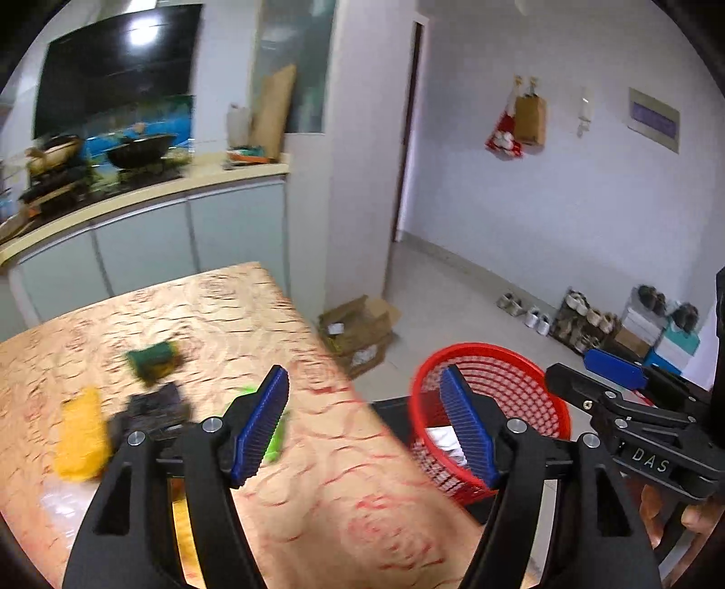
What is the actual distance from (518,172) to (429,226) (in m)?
0.909

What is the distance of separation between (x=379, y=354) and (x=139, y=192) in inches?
43.55

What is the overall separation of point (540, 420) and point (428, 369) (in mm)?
180

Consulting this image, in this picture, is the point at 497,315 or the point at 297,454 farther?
the point at 497,315

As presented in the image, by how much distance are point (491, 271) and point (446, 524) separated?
204.0cm

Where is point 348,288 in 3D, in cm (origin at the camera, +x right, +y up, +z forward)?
(-5.5, 5.1, 110.3)

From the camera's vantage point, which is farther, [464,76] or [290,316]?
[464,76]

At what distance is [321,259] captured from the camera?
964mm

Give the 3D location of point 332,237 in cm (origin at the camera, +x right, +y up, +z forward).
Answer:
(-9.8, 21.4, 92.0)

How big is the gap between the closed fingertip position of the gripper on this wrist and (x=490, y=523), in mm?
92

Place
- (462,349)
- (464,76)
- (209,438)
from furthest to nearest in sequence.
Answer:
(464,76) → (462,349) → (209,438)

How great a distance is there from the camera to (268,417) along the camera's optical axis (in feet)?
0.287

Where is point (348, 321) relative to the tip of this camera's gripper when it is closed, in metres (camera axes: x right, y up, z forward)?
(-0.054, -0.047, 1.004)

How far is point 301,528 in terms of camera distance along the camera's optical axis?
15.1cm

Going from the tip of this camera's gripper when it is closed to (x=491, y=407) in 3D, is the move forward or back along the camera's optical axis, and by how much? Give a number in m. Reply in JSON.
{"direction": "back", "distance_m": 0.048}

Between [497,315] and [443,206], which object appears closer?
[497,315]

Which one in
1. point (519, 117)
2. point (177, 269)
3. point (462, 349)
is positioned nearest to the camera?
point (462, 349)

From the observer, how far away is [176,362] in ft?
0.871

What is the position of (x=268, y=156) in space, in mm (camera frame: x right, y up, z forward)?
(-363, 558, 932)

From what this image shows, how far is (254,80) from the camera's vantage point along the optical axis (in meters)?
1.012

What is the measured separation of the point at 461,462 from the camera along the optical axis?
0.340 metres

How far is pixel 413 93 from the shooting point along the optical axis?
1758mm

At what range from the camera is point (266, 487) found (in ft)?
0.577

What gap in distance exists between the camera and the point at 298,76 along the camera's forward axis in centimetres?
74.4

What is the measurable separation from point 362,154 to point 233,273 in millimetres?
614

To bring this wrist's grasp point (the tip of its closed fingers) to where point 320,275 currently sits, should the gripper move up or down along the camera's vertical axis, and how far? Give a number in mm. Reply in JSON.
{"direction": "up", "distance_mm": 128}

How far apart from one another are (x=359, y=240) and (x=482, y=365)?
2.435 feet
